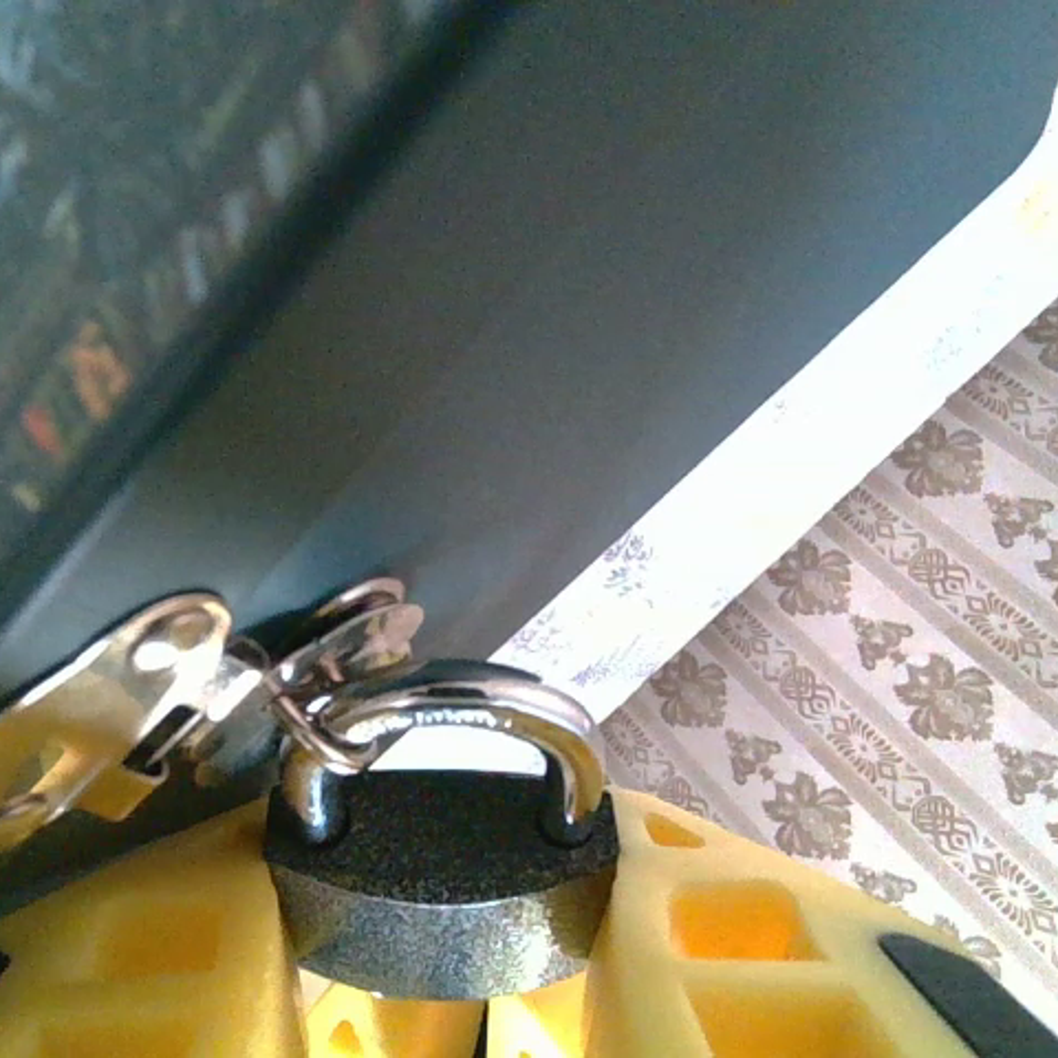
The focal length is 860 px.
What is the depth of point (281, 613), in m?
0.065
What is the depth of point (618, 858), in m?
0.076
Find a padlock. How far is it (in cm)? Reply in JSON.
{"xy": [424, 882], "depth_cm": 7.1}
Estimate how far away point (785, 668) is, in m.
0.724
